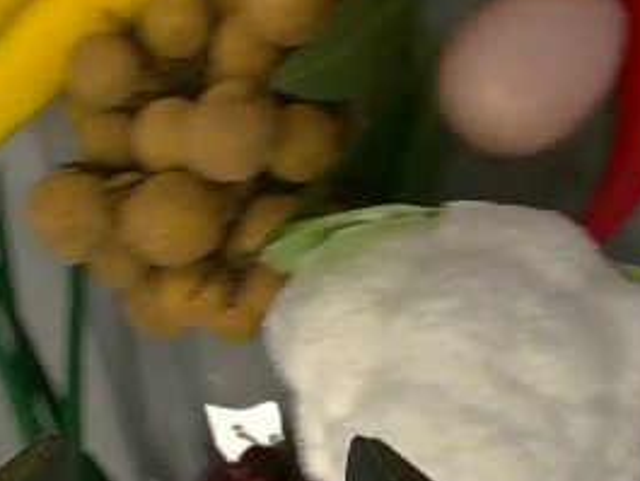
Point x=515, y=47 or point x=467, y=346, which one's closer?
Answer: point x=467, y=346
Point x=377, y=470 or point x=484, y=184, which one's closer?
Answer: point x=377, y=470
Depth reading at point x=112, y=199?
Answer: 28.6 cm
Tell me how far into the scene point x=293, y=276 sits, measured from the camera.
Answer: 27.7 cm
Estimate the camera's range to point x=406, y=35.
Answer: 30.3 cm
